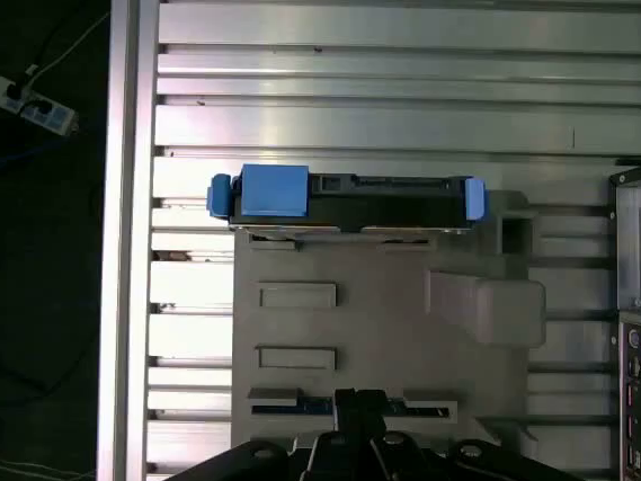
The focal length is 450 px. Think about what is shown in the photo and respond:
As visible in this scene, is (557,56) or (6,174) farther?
(6,174)

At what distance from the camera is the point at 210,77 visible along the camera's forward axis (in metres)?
0.34

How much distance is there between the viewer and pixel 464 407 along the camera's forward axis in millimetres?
323

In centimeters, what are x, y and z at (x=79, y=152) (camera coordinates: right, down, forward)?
(-63.5, -23.1, 118.0)

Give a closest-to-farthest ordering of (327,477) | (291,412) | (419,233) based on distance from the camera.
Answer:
(327,477)
(419,233)
(291,412)

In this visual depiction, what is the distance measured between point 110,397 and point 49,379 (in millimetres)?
1033

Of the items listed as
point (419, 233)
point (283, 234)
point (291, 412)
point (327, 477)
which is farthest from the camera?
point (291, 412)

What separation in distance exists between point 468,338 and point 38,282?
1200mm

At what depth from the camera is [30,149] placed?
3.874 feet

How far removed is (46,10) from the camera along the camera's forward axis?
1189mm

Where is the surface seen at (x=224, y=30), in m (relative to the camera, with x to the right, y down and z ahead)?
(-0.074, -0.162, 0.344)

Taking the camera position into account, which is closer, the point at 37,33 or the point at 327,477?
the point at 327,477

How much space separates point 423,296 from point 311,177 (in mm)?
176

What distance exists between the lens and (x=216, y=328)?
1.102 feet

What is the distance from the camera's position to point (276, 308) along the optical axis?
1.067ft

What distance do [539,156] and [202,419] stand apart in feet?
1.07

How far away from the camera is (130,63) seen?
34.3 cm

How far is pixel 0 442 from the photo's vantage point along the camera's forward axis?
1.17 meters

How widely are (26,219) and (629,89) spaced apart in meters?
1.32

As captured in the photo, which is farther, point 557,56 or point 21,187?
point 21,187

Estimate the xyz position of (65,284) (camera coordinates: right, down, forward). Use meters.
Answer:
(-0.666, 0.115, 1.174)

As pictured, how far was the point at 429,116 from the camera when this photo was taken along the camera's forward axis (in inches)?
13.32

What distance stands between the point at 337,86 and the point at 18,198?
1162 mm
